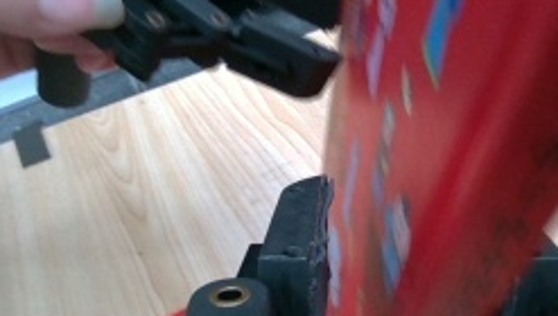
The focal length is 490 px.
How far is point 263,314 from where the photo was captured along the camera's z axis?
6.5 centimetres

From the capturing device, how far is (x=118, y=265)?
324 mm

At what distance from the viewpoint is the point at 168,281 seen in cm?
31.0

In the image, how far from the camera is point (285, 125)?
0.396m

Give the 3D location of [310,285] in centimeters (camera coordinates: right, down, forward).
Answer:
(0.5, 2.0, 7.4)

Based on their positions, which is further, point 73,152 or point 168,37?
point 73,152

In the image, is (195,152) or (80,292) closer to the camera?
(80,292)

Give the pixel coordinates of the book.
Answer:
[502, 84]

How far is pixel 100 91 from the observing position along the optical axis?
1.527m

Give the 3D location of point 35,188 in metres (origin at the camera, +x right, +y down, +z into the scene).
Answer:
(-0.176, 0.023, 0.385)

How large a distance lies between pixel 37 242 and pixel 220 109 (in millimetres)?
166

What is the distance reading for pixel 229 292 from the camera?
7.0 centimetres

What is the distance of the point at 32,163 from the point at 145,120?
0.088 metres

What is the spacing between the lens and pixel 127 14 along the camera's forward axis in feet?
0.545

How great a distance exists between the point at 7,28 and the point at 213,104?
0.856 ft

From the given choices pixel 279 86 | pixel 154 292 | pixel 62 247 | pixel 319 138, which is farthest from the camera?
pixel 319 138

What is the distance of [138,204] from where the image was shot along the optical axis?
0.359m

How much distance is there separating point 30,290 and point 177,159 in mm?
129
